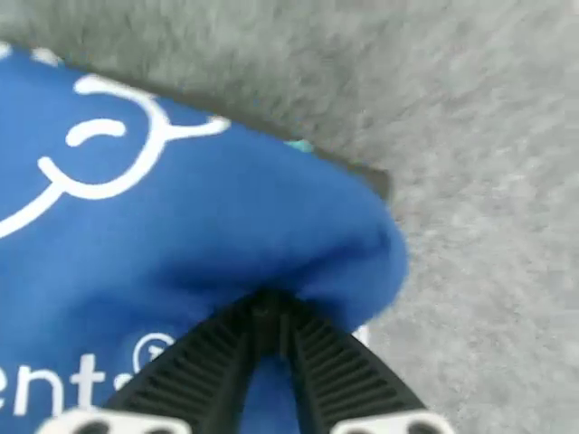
Question: Is the spot at pixel (37, 203) further away from the camera than the spot at pixel (256, 24)? Yes or no?
Answer: no

Question: Is the spot at pixel (81, 354) further away from the camera than the spot at pixel (450, 141)? Yes or no?
Answer: no

Question: The spot at pixel (320, 42) is how far from the camera? Answer in a sentence.
Answer: The spot at pixel (320, 42) lies at roughly 16.5 cm from the camera.

Question: Tell me the distance between the camera and the spot at pixel (282, 59). Answer in a sentence.
Answer: The spot at pixel (282, 59) is at a depth of 16.2 cm.

Question: i need the depth for the spot at pixel (433, 59)
Answer in a sentence.
Answer: The distance from the camera to the spot at pixel (433, 59) is 17.9 cm.

Question: What's the as-the-crow-flies distance from the spot at pixel (282, 59) to the spot at pixel (320, 42)? Answer in a sentence.
Answer: Going straight from the spot at pixel (282, 59) to the spot at pixel (320, 42) covers 1.7 cm.

